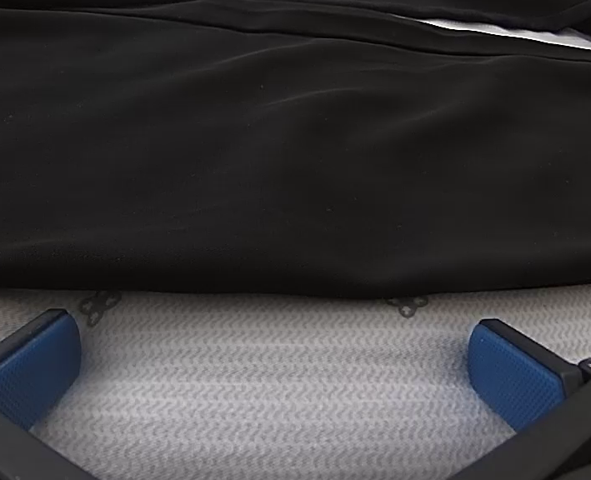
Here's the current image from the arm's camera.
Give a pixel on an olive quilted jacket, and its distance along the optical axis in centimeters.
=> No olive quilted jacket in view.
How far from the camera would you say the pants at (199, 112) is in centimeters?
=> 22.8
